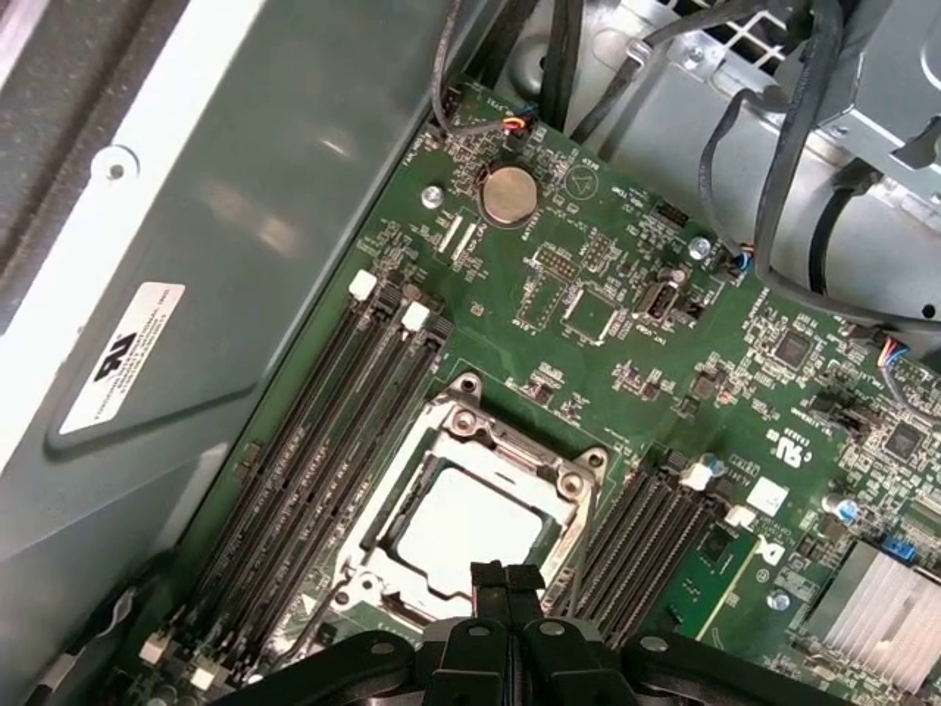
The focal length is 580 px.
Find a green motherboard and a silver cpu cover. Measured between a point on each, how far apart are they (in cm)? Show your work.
Green motherboard: pixel (606, 330), depth: about 21.7 cm
Silver cpu cover: pixel (468, 491), depth: about 21.0 cm
Gap in the image plane: about 7.8 cm
Depth gap = 21.7 - 21.0 = 0.7 cm
Straight-line distance = sqrt(gap in the image plane^2 + depth gap^2) = sqrt(7.8^2 + 0.7^2) = 7.8 cm
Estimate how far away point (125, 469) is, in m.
0.133
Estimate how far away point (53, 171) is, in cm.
6.3
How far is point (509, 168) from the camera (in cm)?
20.6
